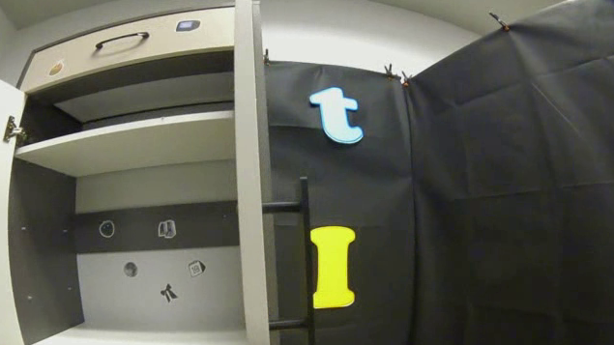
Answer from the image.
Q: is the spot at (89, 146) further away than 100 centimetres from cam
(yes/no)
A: No
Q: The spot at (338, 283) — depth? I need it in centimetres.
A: The spot at (338, 283) sits about 95.1 centimetres away.
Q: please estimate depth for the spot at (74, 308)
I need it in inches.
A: 20.2 inches.
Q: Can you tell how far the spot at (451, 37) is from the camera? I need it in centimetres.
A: The spot at (451, 37) sits about 193.5 centimetres away.
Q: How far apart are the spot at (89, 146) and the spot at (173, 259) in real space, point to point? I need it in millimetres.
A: Just about 345 millimetres.
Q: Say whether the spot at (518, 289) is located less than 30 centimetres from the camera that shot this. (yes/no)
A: No
